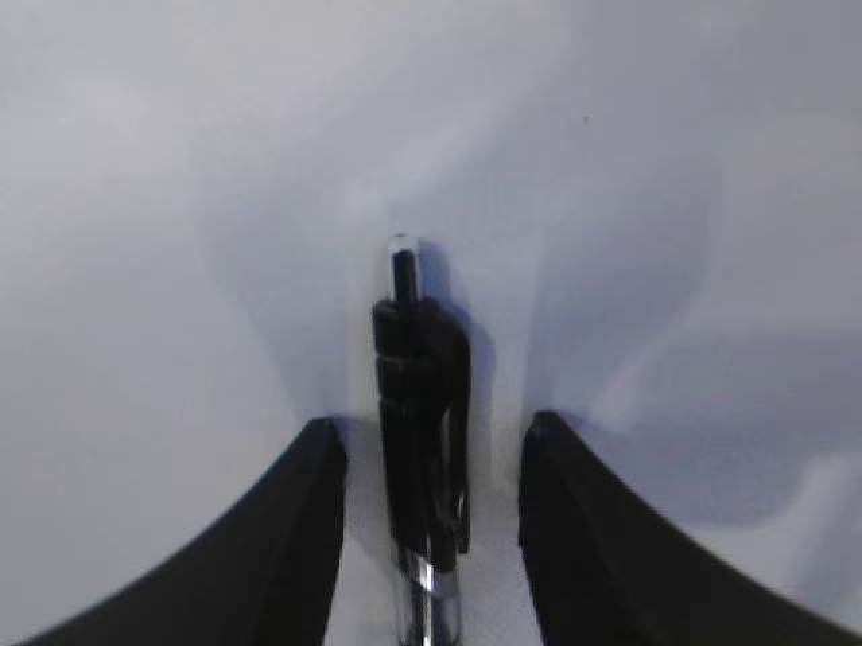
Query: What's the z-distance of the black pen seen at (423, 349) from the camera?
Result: about 4.3 inches
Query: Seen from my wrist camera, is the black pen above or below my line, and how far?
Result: up 0.8 inches
